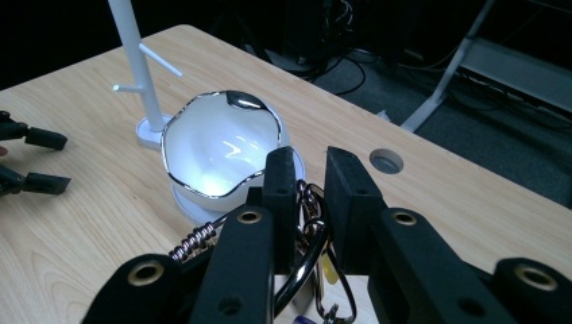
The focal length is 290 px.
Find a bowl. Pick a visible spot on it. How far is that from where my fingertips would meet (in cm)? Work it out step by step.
Where the fingertips would meet: pixel (308, 178), depth ≈ 11.2 cm
Bowl: pixel (225, 131), depth ≈ 36.1 cm
Forward = object depth − fingertip depth = 36.1 − 11.2 = 24.9 cm
Right of the fingertips ≈ -8.2 cm
Down from the fingertips ≈ -4.3 cm
Distance = √(forward² + right² + down²) = √(24.9² + (-8.2)² + (-4.3)²) = 26.6 cm
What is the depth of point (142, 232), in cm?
32.5
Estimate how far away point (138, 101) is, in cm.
47.2
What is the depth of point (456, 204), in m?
0.381
